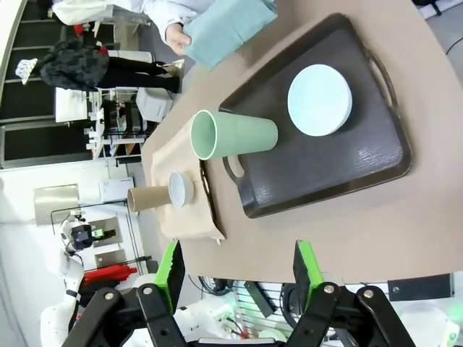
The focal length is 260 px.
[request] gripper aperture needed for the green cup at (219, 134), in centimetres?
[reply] I'd say 7.0 cm.
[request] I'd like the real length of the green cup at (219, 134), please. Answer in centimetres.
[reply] Somewhere around 17.2 cm.
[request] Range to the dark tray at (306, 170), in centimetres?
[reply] Maybe 48.1 cm.
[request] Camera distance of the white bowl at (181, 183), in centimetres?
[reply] Looks like 78.7 cm.
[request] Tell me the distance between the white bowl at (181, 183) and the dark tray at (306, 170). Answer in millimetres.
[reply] Around 425 mm, point to point.
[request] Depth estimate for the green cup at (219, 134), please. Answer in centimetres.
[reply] I'd say 42.0 cm.
